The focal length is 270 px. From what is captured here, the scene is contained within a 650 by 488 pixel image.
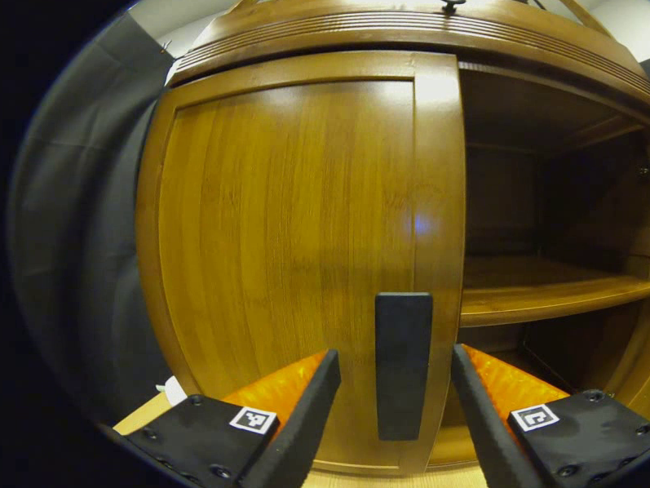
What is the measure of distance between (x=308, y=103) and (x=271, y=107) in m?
0.029

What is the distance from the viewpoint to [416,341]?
13.2 centimetres

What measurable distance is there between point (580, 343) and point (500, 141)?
43.6 cm

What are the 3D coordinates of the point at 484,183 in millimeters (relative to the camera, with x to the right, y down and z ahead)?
(289, -130, 405)

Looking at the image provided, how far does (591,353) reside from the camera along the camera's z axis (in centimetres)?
20.1

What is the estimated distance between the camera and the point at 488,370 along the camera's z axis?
0.095 metres

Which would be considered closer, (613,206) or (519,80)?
(519,80)

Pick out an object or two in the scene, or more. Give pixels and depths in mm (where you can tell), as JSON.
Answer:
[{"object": "shelf", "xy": [549, 291]}, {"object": "black handle", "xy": [404, 365], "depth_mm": 135}]

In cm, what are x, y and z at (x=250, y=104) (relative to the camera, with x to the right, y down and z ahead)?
(-6.4, -11.6, 16.7)

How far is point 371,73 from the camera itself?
0.142 m

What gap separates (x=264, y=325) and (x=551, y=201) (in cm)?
51.4

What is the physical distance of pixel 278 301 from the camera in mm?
182

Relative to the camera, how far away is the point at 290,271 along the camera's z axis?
17.7cm

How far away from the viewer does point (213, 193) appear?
183mm

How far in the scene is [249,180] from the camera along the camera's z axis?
0.175 metres

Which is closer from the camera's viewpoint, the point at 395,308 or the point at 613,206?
the point at 395,308

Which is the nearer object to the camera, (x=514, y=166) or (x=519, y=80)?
(x=519, y=80)

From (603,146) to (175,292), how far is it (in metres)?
0.553
